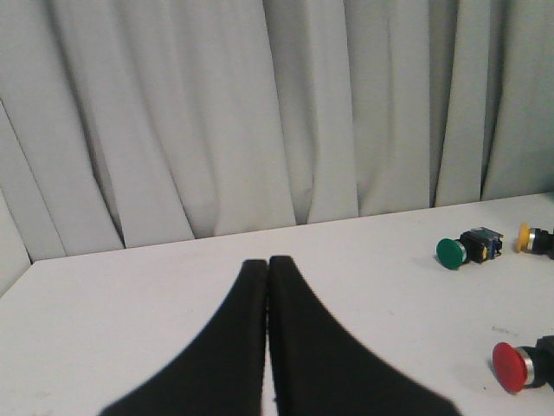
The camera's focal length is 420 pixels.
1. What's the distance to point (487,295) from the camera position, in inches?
19.6 in.
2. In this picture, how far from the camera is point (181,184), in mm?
It's roughly 662 mm from the lens.
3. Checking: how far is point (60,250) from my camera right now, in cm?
68.5 cm, roughly.
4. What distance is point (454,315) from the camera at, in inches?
Estimated at 18.6 in.
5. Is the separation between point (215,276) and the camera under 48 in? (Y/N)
Y
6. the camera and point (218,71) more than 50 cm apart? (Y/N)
Y
